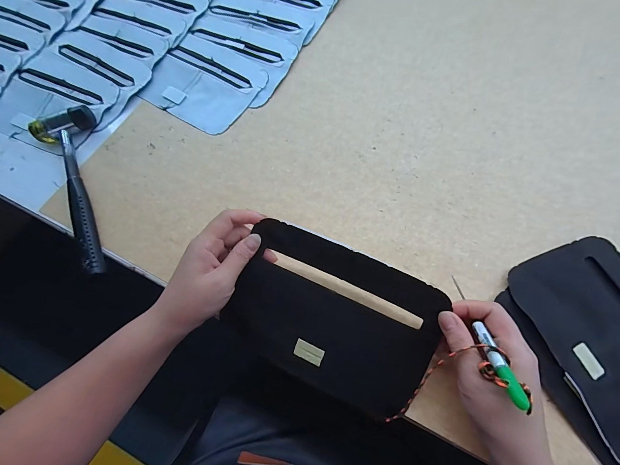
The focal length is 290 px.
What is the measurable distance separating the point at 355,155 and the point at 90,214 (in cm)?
31.9

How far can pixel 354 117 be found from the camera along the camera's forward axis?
38.2 centimetres

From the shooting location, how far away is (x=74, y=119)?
14.59 inches

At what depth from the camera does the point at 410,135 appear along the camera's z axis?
14.50 inches

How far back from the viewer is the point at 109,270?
0.996 ft

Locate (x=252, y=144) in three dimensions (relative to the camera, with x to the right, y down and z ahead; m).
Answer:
(-0.075, -0.114, 0.372)

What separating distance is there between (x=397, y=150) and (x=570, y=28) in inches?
12.64

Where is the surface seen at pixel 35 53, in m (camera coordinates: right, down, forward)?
(-0.431, -0.280, 0.451)

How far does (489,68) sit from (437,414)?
0.432 meters

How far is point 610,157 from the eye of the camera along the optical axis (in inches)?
13.31

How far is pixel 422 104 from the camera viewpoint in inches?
15.15

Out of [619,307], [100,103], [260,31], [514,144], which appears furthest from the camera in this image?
[260,31]

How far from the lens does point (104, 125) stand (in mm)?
395

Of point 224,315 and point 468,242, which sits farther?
point 224,315

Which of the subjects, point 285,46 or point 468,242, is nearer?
point 468,242

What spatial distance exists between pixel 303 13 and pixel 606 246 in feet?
1.644

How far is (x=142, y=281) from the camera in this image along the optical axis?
313 millimetres

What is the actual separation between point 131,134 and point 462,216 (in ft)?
1.410

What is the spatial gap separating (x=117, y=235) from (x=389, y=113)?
1.207 feet

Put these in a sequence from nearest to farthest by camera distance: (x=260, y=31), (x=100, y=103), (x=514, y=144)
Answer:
(x=514, y=144)
(x=100, y=103)
(x=260, y=31)

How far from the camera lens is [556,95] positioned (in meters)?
0.373

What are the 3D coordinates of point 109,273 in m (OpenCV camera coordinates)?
(-0.212, 0.044, 0.304)

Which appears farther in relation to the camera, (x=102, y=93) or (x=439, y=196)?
(x=102, y=93)
